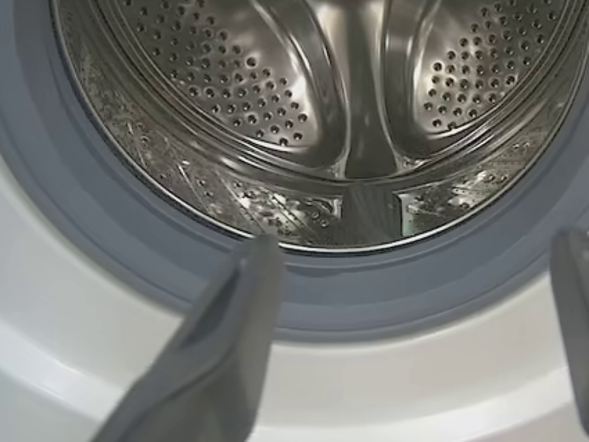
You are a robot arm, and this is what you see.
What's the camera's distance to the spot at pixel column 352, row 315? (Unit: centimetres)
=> Depth: 40.6 centimetres.
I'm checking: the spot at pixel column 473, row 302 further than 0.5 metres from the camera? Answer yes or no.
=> no
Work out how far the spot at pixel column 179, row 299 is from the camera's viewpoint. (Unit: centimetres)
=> About 40.3 centimetres from the camera.
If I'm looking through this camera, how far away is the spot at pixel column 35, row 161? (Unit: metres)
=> Depth: 0.362 metres.
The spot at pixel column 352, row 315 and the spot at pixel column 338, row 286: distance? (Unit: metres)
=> That's roughly 0.020 metres.
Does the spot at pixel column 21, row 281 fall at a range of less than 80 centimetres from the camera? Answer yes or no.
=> yes
